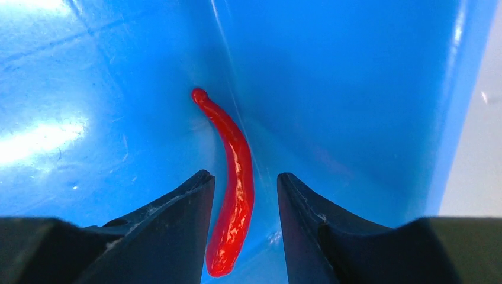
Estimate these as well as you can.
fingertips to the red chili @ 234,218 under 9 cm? Yes.
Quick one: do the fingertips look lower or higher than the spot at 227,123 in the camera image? Lower.
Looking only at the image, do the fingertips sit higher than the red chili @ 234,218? Yes.
